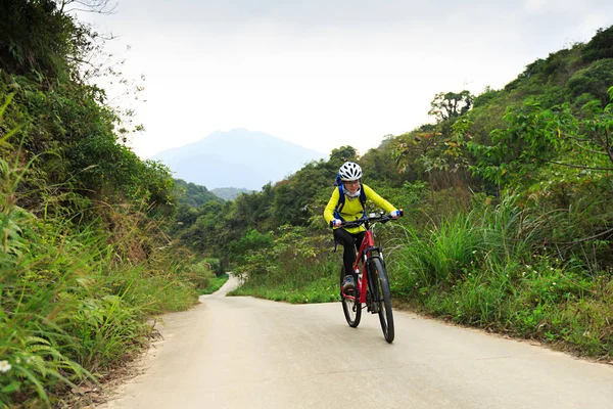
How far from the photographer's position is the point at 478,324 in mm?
4836

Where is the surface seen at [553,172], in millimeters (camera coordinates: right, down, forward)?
(3580, -467, 5902)

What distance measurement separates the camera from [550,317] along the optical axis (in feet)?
13.5

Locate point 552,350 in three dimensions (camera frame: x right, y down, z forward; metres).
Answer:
(2.26, 1.34, 3.74)

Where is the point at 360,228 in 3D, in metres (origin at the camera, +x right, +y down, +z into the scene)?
(0.67, 0.30, 5.10)

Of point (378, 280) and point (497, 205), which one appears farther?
point (497, 205)

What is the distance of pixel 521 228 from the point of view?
5.75m

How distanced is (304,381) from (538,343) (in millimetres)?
2469

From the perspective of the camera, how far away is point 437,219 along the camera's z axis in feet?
24.1

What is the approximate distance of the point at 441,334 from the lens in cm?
445

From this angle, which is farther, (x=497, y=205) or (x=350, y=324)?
(x=497, y=205)

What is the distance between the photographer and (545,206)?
19.5 ft

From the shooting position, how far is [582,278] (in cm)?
477

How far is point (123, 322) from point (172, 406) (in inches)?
66.7

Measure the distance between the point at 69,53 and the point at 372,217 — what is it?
951cm

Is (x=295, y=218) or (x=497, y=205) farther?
(x=295, y=218)

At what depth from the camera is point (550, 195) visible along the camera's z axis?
5.92 m

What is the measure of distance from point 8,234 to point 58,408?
3.70 ft

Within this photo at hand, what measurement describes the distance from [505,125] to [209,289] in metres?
37.3

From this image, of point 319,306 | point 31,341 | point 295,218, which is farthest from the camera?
point 295,218

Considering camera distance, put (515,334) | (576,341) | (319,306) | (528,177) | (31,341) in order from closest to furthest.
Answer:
(31,341), (576,341), (515,334), (528,177), (319,306)

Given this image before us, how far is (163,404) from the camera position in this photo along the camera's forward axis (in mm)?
2729

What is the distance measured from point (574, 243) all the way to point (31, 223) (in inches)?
237
